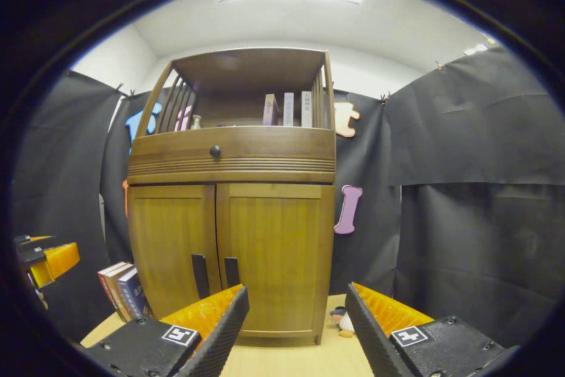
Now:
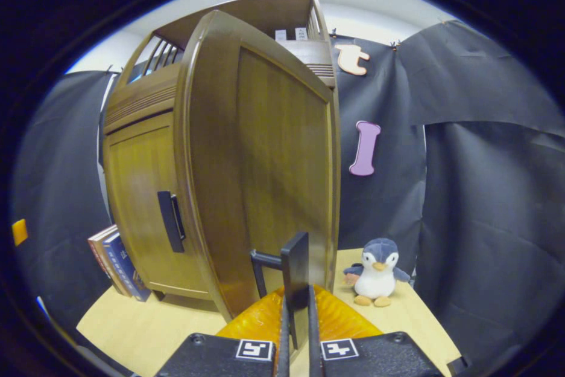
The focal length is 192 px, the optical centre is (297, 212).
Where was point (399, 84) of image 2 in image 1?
[383, 143]
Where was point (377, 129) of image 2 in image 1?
[359, 192]
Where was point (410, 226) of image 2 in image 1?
[386, 274]
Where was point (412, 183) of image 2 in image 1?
[388, 237]
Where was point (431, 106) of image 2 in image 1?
[408, 168]
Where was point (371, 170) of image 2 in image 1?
[351, 229]
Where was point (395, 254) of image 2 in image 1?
hidden
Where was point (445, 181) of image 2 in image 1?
[417, 235]
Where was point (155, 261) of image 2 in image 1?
[173, 304]
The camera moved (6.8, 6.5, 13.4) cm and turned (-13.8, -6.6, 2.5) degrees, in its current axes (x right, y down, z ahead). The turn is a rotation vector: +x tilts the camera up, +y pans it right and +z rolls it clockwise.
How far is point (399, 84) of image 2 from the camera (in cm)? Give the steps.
Same point in image 1: (383, 143)
Lens distortion: too large to triangulate
Depth by eye ~ 72.6 cm
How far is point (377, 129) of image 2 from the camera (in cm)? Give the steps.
Same point in image 1: (359, 192)
Lens distortion: too large to triangulate
Depth by eye ~ 81.7 cm
